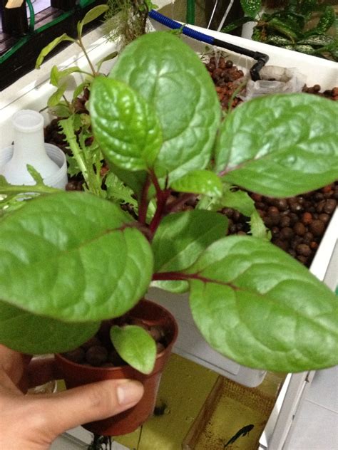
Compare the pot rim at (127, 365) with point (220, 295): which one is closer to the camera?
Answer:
Should be point (220, 295).
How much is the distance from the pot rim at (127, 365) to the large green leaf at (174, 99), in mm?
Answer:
The distance is about 175 mm.
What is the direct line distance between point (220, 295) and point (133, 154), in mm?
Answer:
Straight line: 94 mm.
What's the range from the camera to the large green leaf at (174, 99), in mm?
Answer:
Maybe 455 mm.
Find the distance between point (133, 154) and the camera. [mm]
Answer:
The camera is 439 mm from point (133, 154).
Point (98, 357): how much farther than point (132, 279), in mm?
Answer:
91 mm.
